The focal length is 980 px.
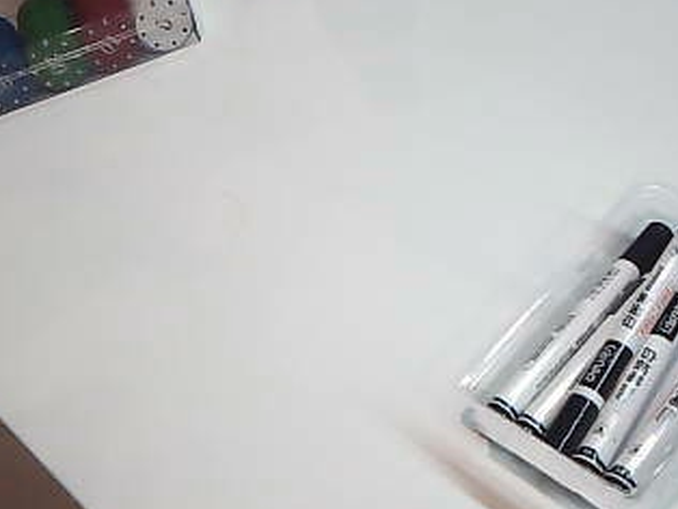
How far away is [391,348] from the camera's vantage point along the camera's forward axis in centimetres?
50.9

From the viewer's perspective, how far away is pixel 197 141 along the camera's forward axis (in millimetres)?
648

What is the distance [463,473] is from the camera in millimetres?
456

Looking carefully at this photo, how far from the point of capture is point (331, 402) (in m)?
0.495

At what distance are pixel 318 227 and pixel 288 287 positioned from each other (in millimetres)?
46

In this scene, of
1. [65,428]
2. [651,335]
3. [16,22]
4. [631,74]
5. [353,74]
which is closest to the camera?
[651,335]

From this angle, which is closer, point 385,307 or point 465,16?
point 385,307

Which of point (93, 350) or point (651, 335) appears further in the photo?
point (93, 350)

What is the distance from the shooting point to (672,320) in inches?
18.46

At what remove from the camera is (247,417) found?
1.634ft

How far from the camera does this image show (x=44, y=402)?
0.528 meters

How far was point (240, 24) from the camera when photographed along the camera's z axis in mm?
724

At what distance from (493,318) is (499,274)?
2.9 centimetres

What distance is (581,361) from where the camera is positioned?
46.5cm

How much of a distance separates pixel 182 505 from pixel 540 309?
0.678ft

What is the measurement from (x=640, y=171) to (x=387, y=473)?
0.762 feet

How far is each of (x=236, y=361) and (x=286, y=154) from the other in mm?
158

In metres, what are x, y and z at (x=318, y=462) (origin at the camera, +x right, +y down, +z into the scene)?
(-0.010, 0.101, 0.474)

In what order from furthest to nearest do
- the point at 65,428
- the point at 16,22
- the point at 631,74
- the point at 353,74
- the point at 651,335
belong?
the point at 16,22
the point at 353,74
the point at 631,74
the point at 65,428
the point at 651,335

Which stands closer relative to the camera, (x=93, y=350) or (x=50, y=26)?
(x=93, y=350)

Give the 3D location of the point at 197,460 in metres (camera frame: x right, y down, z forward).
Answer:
(-0.071, 0.103, 0.487)

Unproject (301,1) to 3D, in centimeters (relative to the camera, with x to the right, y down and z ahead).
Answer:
(-2.8, -18.7, 73.0)

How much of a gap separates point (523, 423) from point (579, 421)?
0.083 ft
